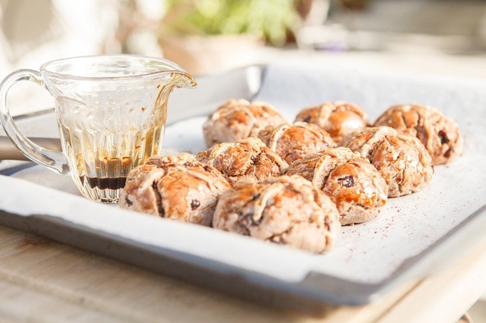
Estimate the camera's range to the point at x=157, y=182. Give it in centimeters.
around 55.4 centimetres

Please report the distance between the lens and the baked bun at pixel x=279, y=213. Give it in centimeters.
around 51.8 centimetres

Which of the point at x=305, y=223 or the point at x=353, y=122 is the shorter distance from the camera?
the point at x=305, y=223

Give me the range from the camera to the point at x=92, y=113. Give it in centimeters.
around 60.6 centimetres

